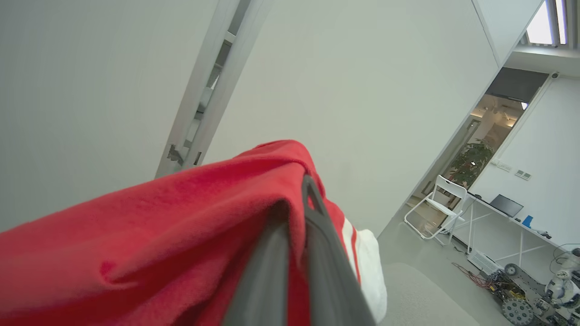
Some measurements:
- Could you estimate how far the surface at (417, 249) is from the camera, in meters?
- 2.333 m
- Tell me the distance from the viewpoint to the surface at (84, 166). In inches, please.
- 16.7 in
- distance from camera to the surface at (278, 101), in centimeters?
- 53.8 cm
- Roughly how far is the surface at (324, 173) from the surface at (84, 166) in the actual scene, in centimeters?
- 60.2 cm
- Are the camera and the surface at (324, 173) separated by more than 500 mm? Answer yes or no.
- yes
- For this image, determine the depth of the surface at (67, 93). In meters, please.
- 0.361 m
